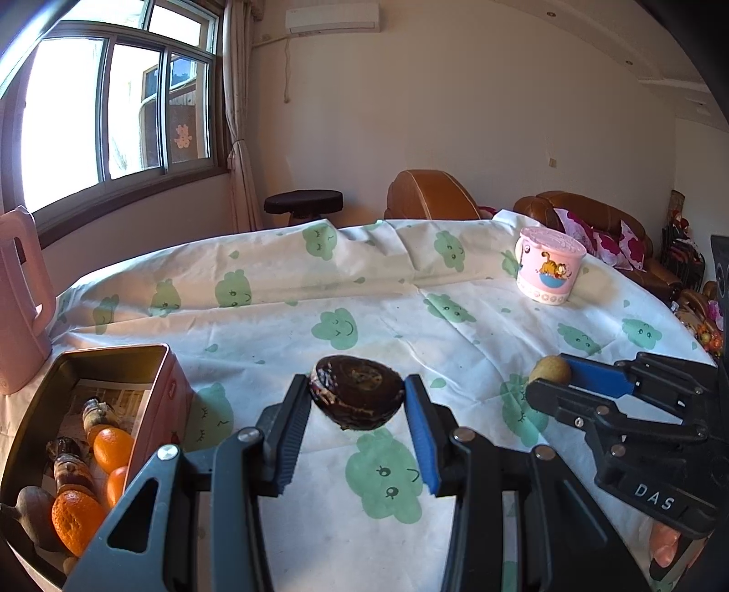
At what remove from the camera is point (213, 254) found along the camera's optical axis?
0.310 metres

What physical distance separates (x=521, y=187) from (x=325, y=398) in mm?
2804

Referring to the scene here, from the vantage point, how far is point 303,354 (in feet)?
0.780

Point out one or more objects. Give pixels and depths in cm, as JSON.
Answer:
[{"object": "pink lidded cartoon cup", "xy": [547, 269], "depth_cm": 29.3}, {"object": "white tablecloth", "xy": [365, 310], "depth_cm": 30.0}, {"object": "open metal tin", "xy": [151, 410], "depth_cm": 12.7}]

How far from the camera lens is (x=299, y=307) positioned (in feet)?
0.975

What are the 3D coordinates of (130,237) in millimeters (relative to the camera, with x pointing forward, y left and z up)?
(1009, 1119, 368)

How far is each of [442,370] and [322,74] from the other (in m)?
2.545

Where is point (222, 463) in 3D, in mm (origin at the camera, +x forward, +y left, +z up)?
(61, 37, -42)

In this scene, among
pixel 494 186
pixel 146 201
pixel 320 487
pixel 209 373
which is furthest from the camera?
pixel 494 186

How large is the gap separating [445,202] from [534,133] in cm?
180.0

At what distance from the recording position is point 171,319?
261mm

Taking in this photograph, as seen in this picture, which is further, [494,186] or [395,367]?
[494,186]

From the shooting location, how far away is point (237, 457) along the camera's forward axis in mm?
64

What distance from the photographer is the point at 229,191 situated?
6.344 ft

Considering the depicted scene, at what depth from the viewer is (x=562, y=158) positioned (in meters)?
1.864

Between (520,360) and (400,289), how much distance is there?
16.6 centimetres

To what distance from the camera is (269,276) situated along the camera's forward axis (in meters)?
0.310

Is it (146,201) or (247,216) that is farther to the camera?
(247,216)
